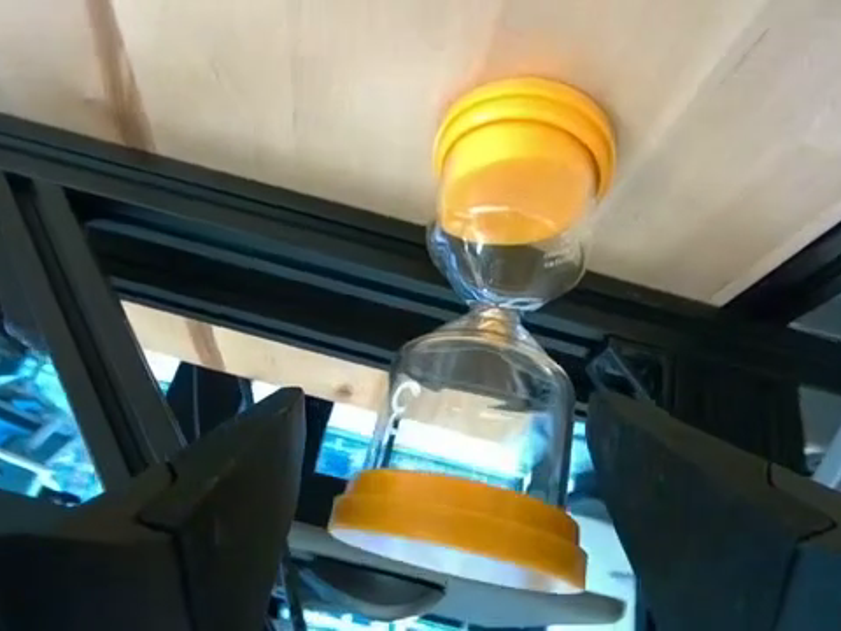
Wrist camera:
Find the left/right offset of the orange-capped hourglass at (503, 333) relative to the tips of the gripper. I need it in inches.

right by 0.4

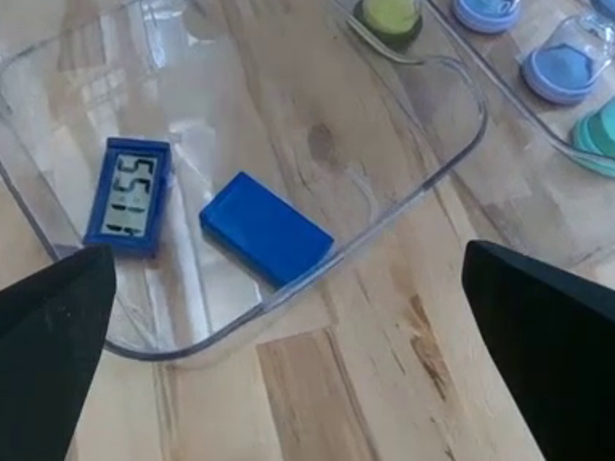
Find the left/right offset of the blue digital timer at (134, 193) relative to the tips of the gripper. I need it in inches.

left by 2.8

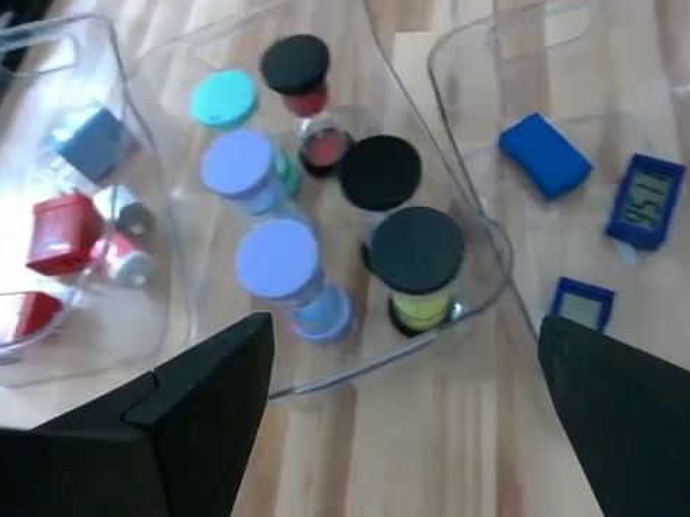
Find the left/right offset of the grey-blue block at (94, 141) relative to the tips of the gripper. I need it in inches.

left by 9.4

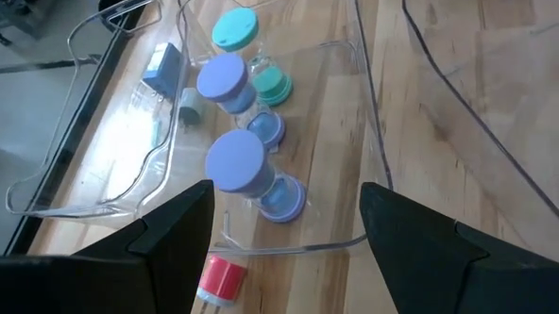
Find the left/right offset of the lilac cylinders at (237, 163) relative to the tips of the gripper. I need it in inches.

left by 1.0

